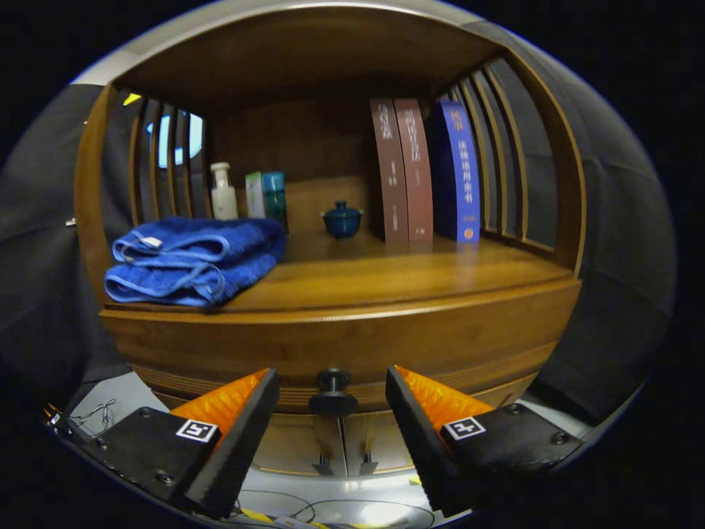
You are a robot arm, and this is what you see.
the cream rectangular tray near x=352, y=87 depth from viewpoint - Can't see any cream rectangular tray
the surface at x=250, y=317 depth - 16cm
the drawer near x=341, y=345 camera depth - 16cm
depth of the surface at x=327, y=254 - 31cm
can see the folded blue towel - Yes
